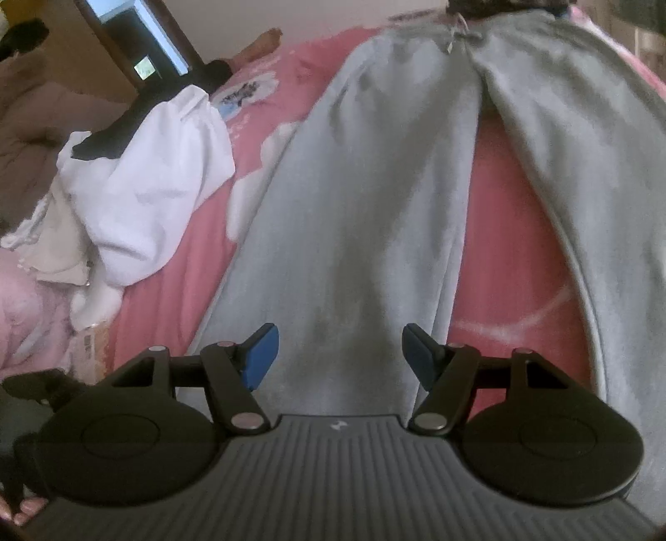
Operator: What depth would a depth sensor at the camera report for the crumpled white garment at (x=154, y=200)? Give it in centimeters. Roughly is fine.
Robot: 31 cm.
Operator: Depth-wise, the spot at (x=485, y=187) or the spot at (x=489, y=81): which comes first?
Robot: The spot at (x=485, y=187).
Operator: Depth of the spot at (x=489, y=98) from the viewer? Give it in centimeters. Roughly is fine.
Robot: 25 cm.
